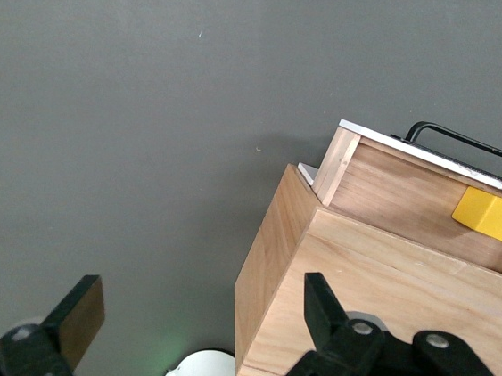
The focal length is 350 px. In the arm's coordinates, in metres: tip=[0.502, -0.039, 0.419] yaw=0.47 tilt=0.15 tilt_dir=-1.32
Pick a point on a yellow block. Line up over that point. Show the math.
Yellow block: at (480, 210)
Spot straight below the gripper: (228, 144)
Error right in the image ~ 0.317 m
Error up in the image ~ -0.061 m
Image right, in the arm's axes = (cos(yaw), sin(yaw)) = (cos(0.47), sin(0.47)) = (0.892, 0.453)
Image up, in the arm's axes = (-sin(yaw), cos(yaw)) = (-0.453, 0.892)
Move = error right * image right + error up * image up = 0.317 * (0.892, 0.453) + (-0.061) * (-0.453, 0.892) = (0.310, 0.089) m
New position = tip + move = (0.502, -0.039) + (0.310, 0.089) = (0.812, 0.050) m
Distance to move = sqrt(0.310**2 + 0.089**2) = 0.323 m
Lined up already (within 0.02 m)? 0.323 >= 0.02, so no
